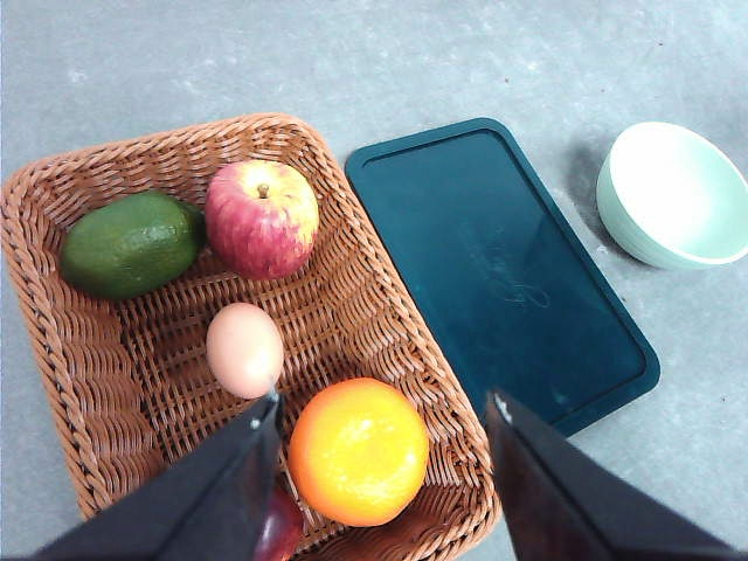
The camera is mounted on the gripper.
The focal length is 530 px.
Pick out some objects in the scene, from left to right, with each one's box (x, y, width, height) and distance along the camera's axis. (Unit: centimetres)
1. wicker basket: [2, 113, 498, 448], 31.5 cm
2. green avocado: [60, 191, 146, 109], 30.5 cm
3. red apple: [206, 160, 113, 119], 31.2 cm
4. brown egg: [206, 303, 78, 96], 30.8 cm
5. red apple: [252, 486, 51, 75], 26.0 cm
6. orange fruit: [289, 378, 140, 148], 27.7 cm
7. dark blue tray: [346, 118, 313, 317], 41.8 cm
8. light green bowl: [597, 122, 151, 147], 51.7 cm

